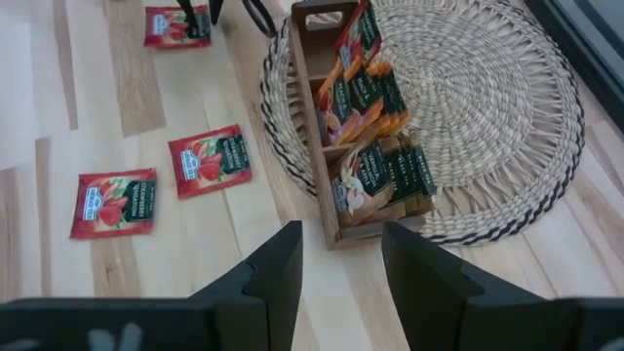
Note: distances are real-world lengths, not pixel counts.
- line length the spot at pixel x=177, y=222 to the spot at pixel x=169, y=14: 26.7 cm
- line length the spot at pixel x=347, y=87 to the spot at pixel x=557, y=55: 29.7 cm
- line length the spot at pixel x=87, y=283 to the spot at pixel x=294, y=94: 27.4 cm
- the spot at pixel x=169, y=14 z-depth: 39.1 cm
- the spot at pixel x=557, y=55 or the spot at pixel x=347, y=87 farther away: the spot at pixel x=557, y=55
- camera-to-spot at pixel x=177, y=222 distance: 30.5 cm
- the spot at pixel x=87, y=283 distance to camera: 28.3 cm
